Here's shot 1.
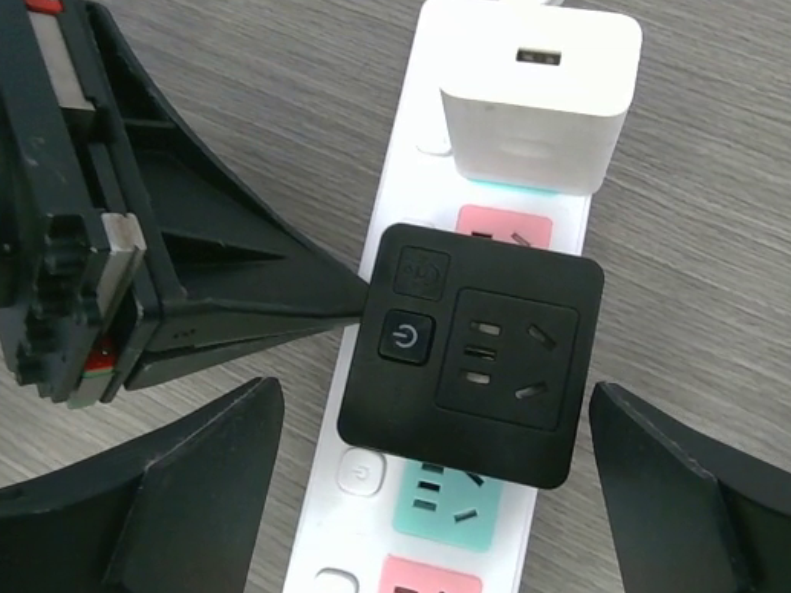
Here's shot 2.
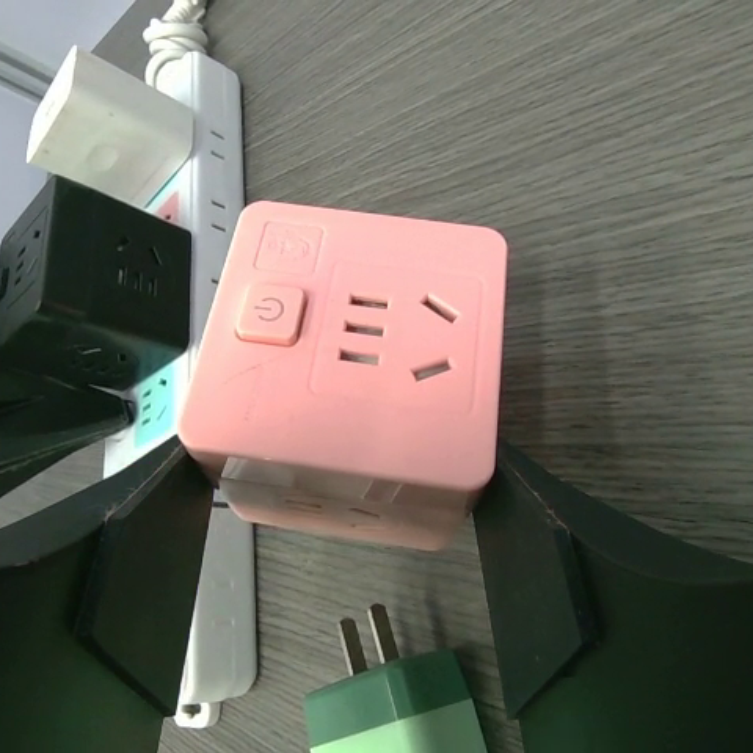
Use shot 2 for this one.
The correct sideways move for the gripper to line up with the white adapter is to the left.
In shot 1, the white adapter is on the right.
